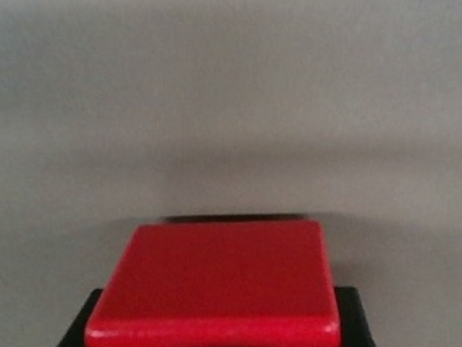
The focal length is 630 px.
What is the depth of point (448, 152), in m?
0.166
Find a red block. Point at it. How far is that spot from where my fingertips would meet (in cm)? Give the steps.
Where the fingertips would meet: pixel (225, 319), depth ~ 16.4 cm
Red block: pixel (212, 334), depth ~ 12.1 cm
Forward = object depth - fingertip depth = 12.1 - 16.4 = -4.3 cm
Right of the fingertips ~ 0.0 cm
Down from the fingertips ~ -1.3 cm
Straight-line distance = sqrt(forward**2 + right**2 + down**2) = sqrt((-4.3)**2 + 0.0**2 + (-1.3)**2) = 4.5 cm
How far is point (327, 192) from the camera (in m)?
0.168
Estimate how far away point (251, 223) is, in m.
0.163
